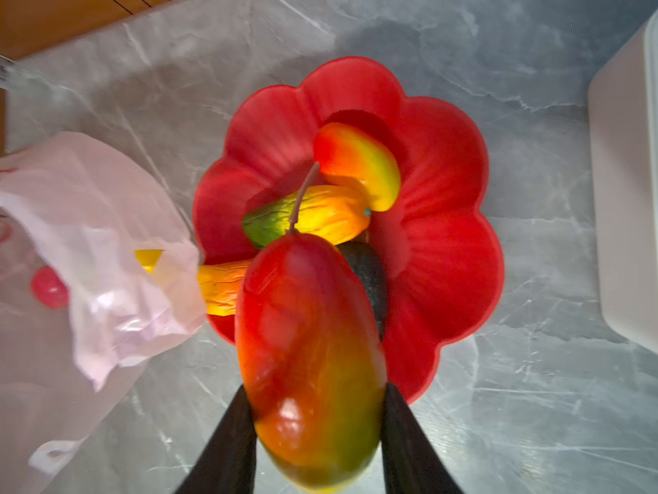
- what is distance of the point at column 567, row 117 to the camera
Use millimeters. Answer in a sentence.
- The point at column 567, row 117 lies at roughly 201 millimeters from the camera.
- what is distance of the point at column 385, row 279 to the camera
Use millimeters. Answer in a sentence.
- The point at column 385, row 279 lies at roughly 206 millimeters from the camera.
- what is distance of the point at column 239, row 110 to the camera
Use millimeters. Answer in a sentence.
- The point at column 239, row 110 lies at roughly 238 millimeters from the camera.
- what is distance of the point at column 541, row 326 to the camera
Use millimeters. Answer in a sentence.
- The point at column 541, row 326 lies at roughly 210 millimeters from the camera.
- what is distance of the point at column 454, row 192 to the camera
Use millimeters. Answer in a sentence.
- The point at column 454, row 192 lies at roughly 195 millimeters from the camera.
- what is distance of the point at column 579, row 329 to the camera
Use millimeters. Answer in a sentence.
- The point at column 579, row 329 lies at roughly 202 millimeters from the camera.
